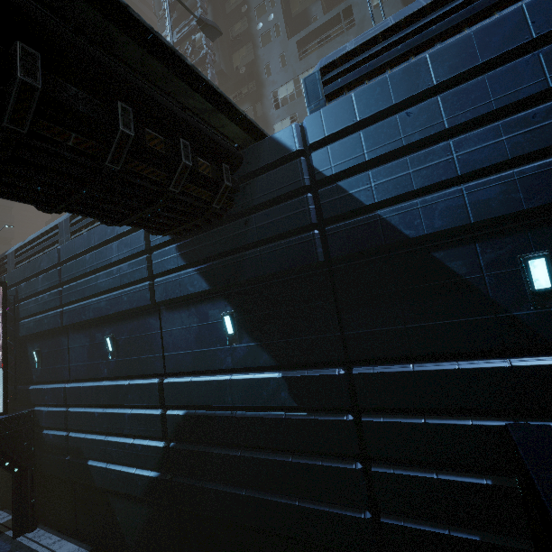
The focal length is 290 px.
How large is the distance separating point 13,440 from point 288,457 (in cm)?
1305

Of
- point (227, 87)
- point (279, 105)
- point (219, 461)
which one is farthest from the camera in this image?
point (227, 87)

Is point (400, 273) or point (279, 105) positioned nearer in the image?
point (400, 273)

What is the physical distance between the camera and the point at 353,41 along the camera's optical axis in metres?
7.49

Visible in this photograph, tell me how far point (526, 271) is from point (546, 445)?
103 inches

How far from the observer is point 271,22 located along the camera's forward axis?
82.9 feet

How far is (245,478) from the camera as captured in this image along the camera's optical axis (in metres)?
7.26

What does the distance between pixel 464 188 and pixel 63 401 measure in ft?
50.7

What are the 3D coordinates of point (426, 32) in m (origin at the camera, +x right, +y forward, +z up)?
(3.20, 6.16, 5.17)

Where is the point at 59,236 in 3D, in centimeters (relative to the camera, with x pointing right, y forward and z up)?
(-1020, 1351, 184)

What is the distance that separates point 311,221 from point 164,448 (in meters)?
8.07

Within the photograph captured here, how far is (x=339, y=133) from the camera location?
660 cm

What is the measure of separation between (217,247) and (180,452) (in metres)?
6.07

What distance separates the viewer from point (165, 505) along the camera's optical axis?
8.90 meters

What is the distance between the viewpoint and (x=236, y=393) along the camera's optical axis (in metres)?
7.54

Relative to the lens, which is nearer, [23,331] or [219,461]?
[219,461]

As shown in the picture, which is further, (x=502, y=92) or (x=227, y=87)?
(x=227, y=87)

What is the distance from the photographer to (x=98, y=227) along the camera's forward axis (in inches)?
443

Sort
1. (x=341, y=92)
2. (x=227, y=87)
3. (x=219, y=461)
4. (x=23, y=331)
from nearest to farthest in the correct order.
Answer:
1. (x=341, y=92)
2. (x=219, y=461)
3. (x=23, y=331)
4. (x=227, y=87)

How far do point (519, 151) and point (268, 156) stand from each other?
511cm

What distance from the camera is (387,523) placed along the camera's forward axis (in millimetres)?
5607

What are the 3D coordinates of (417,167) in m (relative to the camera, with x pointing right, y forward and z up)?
(2.78, 5.69, 2.14)

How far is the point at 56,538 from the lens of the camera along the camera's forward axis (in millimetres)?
11546
